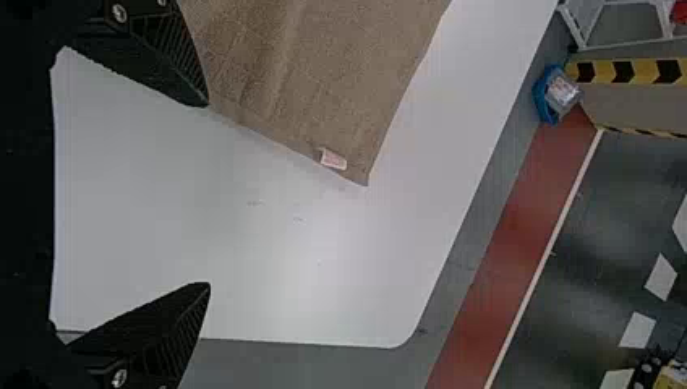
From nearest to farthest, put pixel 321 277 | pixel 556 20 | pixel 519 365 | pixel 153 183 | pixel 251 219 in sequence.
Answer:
1. pixel 153 183
2. pixel 251 219
3. pixel 321 277
4. pixel 556 20
5. pixel 519 365

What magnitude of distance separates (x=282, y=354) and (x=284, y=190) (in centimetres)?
129.2

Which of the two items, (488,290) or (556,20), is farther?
(488,290)

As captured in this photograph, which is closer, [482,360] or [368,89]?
[368,89]

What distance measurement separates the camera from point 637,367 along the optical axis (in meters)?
6.393

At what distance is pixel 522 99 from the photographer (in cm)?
196.4

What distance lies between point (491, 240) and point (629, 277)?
3.637 metres

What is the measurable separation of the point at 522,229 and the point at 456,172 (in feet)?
7.163

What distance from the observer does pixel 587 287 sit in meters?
3.587

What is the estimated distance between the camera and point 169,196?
28.1 cm

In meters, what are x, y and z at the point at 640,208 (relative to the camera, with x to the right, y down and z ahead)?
(3.317, 0.173, 3.957)

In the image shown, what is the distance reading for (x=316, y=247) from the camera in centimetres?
37.8

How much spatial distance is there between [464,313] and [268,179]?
2190 mm

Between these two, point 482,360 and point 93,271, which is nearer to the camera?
point 93,271

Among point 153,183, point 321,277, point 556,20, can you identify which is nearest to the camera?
point 153,183

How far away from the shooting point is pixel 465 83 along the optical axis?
1.468ft

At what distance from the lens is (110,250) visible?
26.6 centimetres

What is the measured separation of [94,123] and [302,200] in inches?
7.05

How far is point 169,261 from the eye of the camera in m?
0.293

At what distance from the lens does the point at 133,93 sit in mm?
249

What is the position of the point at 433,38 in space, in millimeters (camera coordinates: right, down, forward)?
(96, -175, 396)

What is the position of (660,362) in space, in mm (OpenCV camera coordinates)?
(5971, 3245, 6713)

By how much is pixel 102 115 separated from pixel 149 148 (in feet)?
0.118
